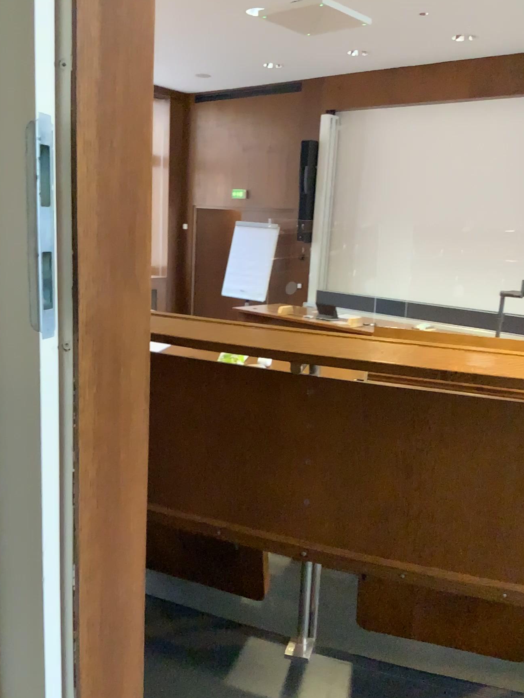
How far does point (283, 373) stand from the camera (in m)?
1.38

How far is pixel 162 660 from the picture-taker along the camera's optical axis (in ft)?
4.80

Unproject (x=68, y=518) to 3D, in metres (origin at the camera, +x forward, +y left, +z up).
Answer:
(0.52, 0.15, -0.14)

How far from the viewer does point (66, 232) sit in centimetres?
48

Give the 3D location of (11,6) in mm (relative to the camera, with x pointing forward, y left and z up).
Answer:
(459, 178, 244)

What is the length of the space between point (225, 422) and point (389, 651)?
89 cm

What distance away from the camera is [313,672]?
58.3 inches

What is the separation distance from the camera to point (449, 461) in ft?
4.38

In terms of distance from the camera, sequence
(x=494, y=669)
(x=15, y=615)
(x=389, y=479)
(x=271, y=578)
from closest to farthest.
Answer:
(x=15, y=615) → (x=389, y=479) → (x=494, y=669) → (x=271, y=578)

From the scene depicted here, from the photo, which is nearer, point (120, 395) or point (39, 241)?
point (39, 241)

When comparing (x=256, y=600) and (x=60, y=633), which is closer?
(x=60, y=633)

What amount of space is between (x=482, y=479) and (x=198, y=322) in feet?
2.20

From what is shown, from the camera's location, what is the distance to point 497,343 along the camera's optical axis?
3.89ft

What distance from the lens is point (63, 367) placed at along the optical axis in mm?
502

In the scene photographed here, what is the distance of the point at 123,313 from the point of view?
0.56m

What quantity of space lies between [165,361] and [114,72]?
3.36 feet

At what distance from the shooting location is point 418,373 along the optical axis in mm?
1181

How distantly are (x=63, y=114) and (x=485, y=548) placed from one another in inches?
48.7

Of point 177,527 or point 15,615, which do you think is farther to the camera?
point 177,527

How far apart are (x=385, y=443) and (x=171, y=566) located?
0.77m

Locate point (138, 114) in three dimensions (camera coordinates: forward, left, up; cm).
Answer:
(52, 10, 19)

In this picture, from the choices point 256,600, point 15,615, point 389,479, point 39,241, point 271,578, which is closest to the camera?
point 39,241

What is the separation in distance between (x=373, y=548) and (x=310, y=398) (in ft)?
1.22
